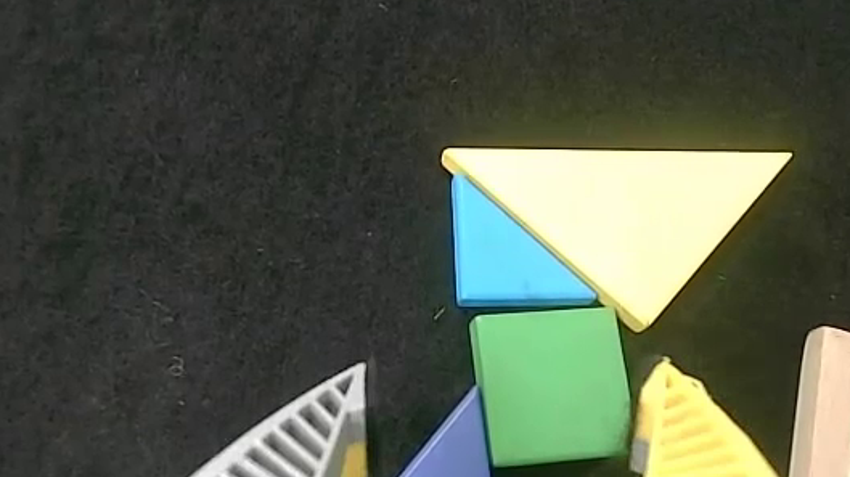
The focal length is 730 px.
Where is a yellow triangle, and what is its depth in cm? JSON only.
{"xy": [624, 206], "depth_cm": 19.0}
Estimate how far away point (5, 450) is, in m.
0.16
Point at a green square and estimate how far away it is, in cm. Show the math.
Location: (548, 383)
Endpoints: (545, 310), (559, 462)
Apparent size = √((559 − 545)² + (462 − 310)²) = 153 px
Real size ≈ 3.5 cm
Depth = focal length × real size ÷ apparent size = 730 × 3.5 ÷ 153 = 16.7 cm
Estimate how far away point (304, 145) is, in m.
0.20
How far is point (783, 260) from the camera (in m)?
0.20
